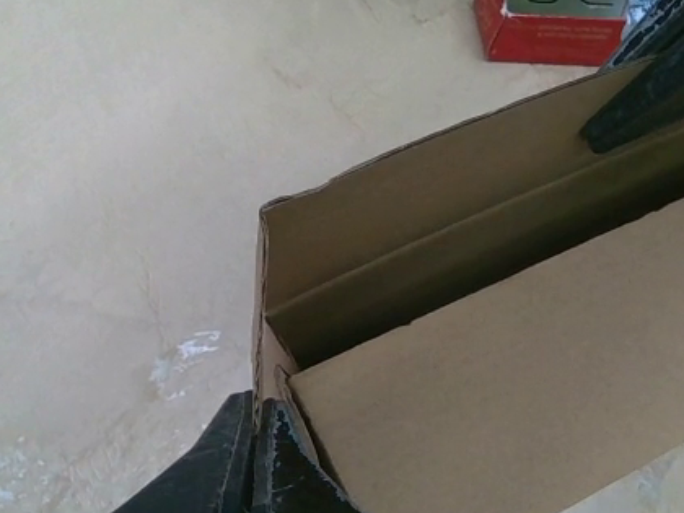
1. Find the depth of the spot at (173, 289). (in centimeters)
35.6
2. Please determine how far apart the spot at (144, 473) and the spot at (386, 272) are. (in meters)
0.207
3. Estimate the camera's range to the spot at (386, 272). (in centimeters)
17.8
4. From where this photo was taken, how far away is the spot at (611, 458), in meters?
0.165
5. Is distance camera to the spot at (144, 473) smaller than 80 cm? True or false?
True
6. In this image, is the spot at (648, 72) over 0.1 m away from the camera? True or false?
True
